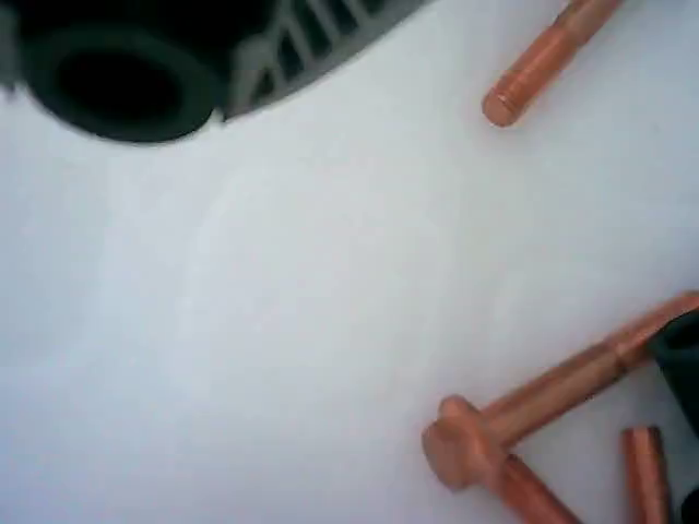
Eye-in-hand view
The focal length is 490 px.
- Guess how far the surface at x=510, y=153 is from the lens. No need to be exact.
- 21 centimeters.
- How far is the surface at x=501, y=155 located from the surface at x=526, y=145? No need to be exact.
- 1 centimeter.
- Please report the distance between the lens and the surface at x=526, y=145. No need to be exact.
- 21 centimeters.
